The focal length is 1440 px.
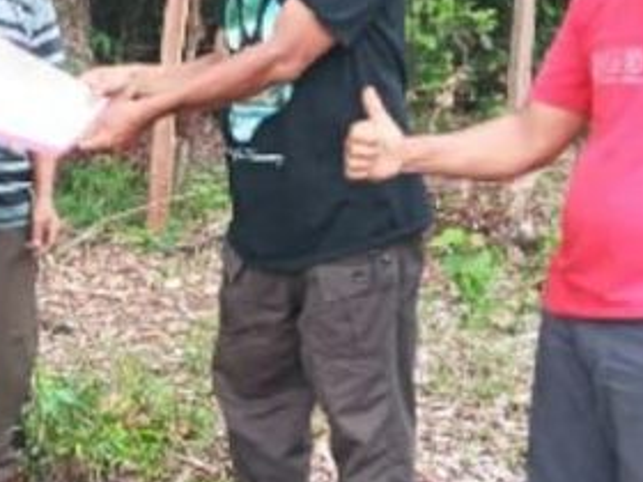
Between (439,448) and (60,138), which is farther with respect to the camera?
(439,448)

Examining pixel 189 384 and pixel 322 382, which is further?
pixel 189 384

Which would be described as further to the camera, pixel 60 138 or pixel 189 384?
pixel 189 384

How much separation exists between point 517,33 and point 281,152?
196 inches

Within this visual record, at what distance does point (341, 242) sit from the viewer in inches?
147

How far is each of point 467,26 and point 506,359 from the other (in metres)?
3.83

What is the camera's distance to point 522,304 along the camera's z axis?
24.5 ft

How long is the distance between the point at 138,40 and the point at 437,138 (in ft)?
25.4

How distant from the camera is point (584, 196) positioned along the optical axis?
10.4 feet

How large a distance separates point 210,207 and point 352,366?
4.76 metres

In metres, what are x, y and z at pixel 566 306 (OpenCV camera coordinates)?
(0.53, 0.14, 3.24)

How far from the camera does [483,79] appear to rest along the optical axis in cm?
1109

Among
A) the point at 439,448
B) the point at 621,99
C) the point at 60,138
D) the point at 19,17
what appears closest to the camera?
the point at 621,99

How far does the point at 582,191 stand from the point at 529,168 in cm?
37

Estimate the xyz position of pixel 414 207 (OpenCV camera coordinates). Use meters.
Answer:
(0.24, -0.09, 3.82)

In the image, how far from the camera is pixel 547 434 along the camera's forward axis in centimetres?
337

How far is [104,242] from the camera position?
8.03 meters

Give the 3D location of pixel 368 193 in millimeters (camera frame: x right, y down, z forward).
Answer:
(116, -119, 3730)

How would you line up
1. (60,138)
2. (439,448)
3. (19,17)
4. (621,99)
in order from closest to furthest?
1. (621,99)
2. (60,138)
3. (19,17)
4. (439,448)

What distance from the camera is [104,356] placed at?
6291 mm

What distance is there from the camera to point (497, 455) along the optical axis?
18.3ft

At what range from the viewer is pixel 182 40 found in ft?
26.3

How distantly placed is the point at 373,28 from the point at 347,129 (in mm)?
265
